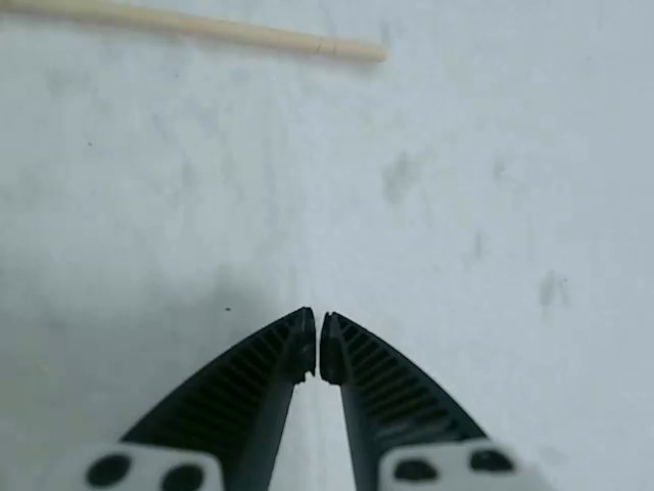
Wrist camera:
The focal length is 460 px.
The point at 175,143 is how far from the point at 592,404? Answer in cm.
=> about 21.2 cm
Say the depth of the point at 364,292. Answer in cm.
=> about 17.9 cm
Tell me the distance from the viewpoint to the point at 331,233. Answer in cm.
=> about 17.6 cm
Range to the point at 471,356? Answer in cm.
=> about 19.4 cm
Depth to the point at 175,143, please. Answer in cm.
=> about 15.9 cm
